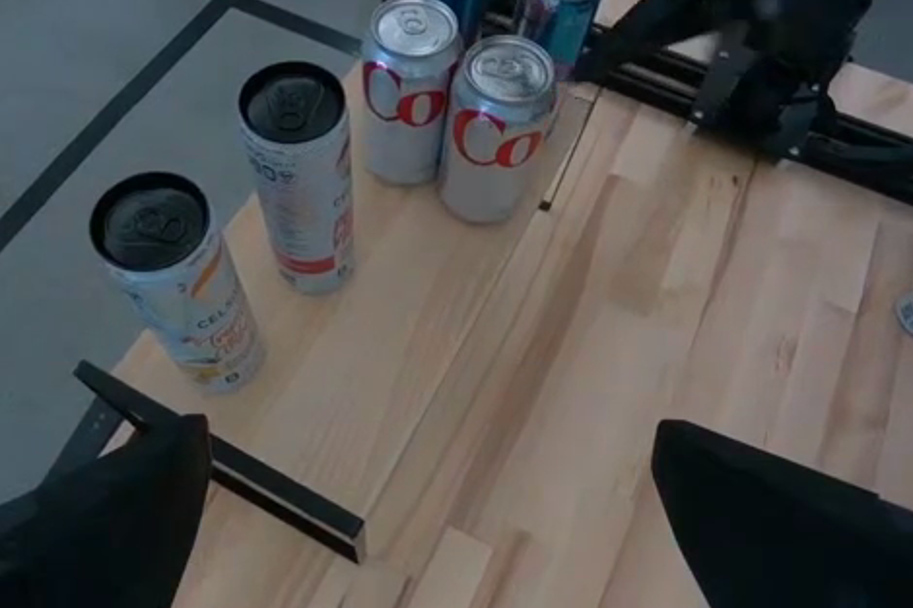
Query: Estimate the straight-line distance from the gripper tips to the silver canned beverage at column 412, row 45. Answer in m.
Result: Approx. 0.336 m
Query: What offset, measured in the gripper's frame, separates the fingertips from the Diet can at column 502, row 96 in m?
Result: 0.053 m to the right, 0.067 m up, 0.300 m forward
